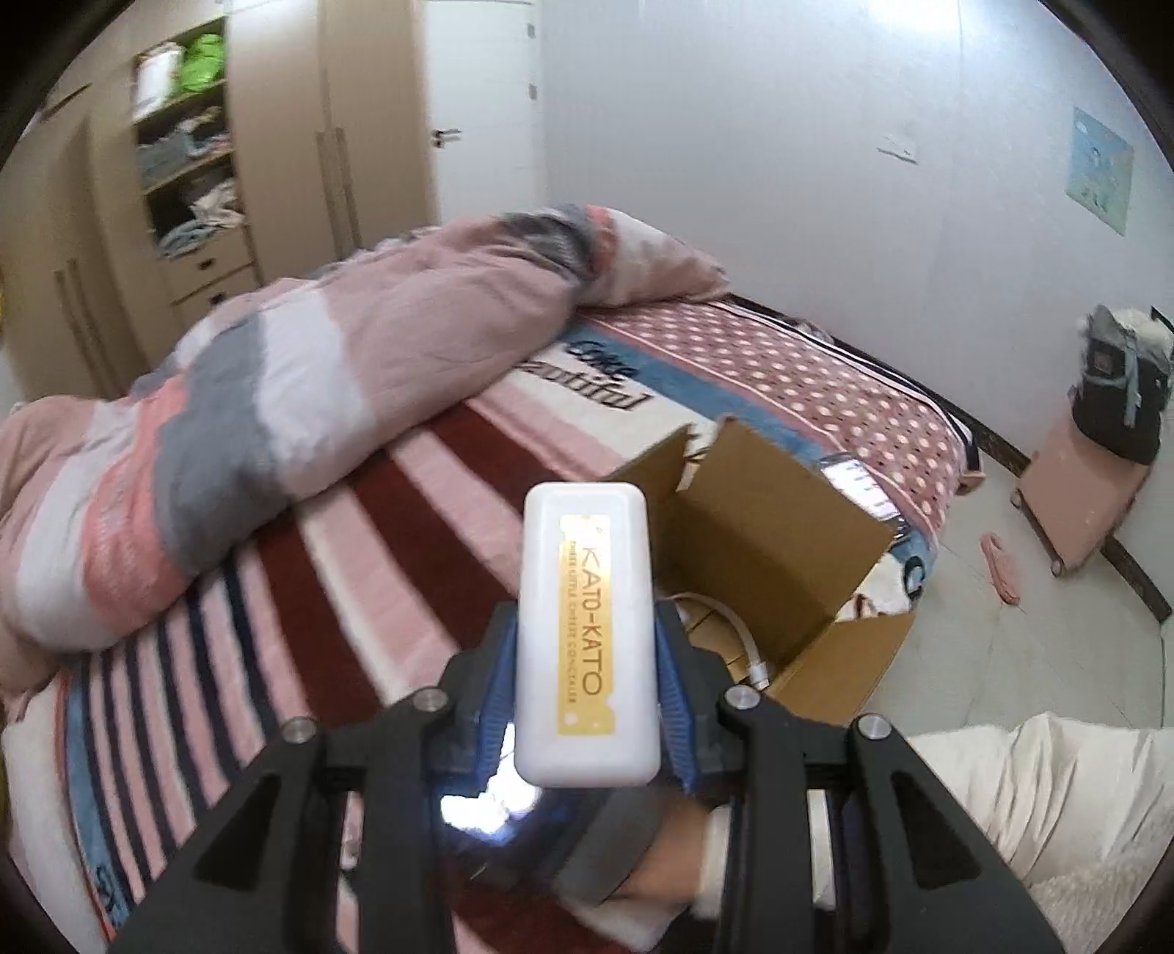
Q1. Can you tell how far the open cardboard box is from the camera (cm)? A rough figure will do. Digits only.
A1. 30

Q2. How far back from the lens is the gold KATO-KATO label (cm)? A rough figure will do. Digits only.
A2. 11

